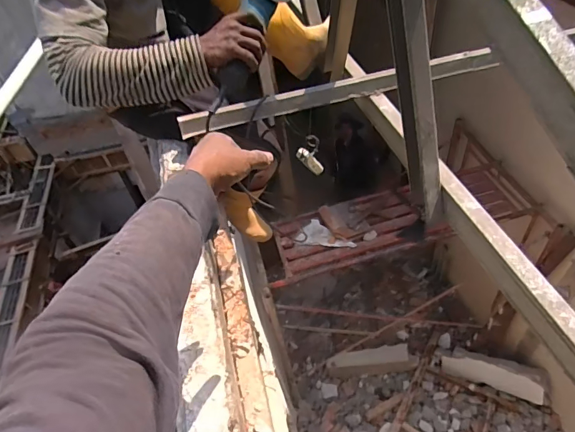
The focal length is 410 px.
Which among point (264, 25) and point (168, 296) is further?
point (264, 25)

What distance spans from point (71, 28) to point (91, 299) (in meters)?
0.665

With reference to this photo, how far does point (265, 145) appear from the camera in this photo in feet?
3.875

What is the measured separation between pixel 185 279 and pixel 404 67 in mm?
638

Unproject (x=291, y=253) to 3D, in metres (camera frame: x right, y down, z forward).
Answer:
(0.030, 0.228, 2.485)

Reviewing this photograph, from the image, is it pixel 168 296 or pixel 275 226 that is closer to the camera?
pixel 168 296

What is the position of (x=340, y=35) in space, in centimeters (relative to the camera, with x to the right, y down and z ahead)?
(14.1, -47.2, 109.6)

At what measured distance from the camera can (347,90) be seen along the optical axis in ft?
3.658

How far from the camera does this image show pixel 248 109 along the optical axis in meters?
1.074

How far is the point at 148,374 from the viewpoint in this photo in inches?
10.48

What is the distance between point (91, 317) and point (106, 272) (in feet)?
0.123

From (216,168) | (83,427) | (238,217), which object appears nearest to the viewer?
(83,427)

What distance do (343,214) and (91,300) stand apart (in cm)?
233.4

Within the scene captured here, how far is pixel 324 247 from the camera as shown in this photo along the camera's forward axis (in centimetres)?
246.9

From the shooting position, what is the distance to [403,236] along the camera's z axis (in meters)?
2.485

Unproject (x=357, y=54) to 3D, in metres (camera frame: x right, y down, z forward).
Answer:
(0.204, -0.465, 1.206)

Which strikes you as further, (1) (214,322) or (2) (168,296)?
(1) (214,322)

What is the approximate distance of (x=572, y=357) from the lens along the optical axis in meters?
0.600

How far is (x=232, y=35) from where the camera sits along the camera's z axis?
0.777 m

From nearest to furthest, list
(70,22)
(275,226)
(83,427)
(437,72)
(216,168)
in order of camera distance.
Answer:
(83,427)
(216,168)
(70,22)
(437,72)
(275,226)

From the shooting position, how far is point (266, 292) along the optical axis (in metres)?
2.308

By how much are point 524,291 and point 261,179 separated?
31.65 inches

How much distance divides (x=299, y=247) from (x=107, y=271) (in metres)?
2.224
